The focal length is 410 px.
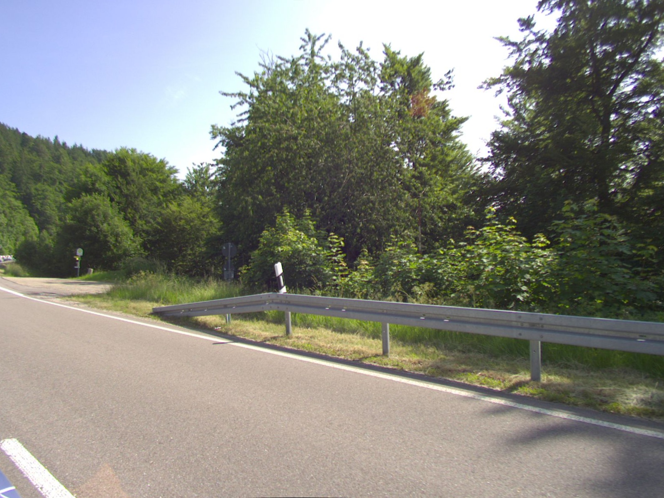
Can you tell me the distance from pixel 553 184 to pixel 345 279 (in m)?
11.9

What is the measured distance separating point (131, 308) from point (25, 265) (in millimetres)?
46672

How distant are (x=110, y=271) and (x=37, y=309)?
3309 cm

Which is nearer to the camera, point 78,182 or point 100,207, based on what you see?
point 100,207

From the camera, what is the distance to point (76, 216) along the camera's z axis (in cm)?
4091

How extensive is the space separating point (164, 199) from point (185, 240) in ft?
30.6

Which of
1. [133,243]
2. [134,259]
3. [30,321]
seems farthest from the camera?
[133,243]

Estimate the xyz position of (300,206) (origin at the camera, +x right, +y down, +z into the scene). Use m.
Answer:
(-1.69, -2.19, 21.54)

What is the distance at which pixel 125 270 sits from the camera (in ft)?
130

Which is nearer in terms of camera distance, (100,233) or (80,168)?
(100,233)

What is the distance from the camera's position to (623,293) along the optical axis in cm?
796

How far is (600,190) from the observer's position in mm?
16468

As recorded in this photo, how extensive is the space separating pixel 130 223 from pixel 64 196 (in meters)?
16.0

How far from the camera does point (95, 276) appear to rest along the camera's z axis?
114 feet

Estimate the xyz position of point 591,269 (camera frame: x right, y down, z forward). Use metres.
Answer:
(4.47, 0.33, 7.53)

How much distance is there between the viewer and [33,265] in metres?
49.2

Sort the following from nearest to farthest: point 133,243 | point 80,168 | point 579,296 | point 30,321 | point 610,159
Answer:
point 579,296 → point 30,321 → point 610,159 → point 133,243 → point 80,168

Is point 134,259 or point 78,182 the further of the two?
point 78,182

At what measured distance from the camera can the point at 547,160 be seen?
768 inches

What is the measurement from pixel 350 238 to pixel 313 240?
7.17 metres

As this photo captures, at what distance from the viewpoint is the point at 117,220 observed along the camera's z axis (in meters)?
40.7

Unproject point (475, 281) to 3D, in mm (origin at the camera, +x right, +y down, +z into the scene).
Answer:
(2814, 636, 8430)

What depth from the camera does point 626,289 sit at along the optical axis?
7.60m
